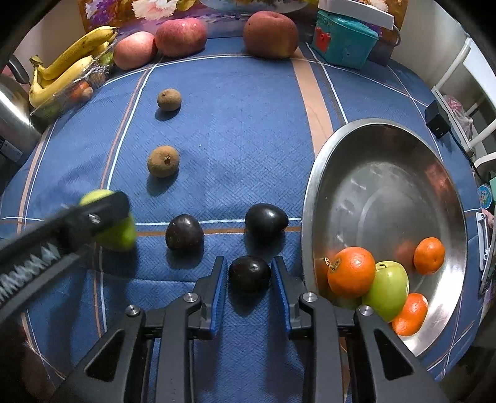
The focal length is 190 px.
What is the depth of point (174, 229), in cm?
11.8
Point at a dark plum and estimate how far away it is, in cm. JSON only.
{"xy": [250, 274], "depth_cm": 11.3}
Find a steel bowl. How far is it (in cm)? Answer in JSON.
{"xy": [372, 174], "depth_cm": 15.2}
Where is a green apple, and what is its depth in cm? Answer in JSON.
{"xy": [387, 288], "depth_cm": 9.5}
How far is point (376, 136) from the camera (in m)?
0.139
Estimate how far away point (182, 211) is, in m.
0.140
